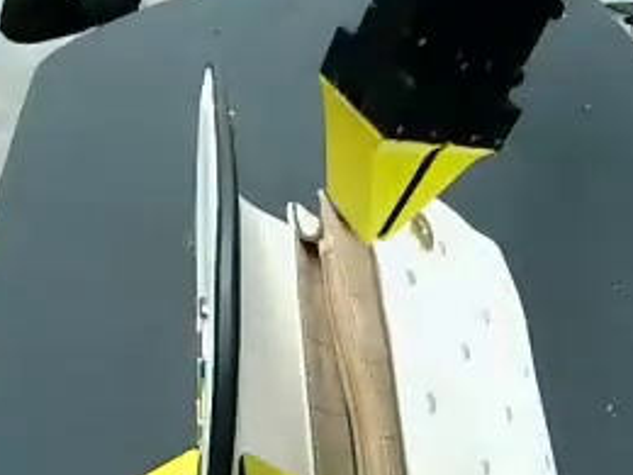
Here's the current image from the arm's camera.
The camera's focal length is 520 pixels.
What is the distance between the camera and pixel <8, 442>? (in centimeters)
35.0 cm
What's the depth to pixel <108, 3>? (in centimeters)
113.6 cm
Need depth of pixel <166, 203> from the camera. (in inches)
17.0 in
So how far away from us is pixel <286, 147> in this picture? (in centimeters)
42.8 cm
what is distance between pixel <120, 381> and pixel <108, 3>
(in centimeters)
111.5 cm
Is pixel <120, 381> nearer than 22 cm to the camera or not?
no
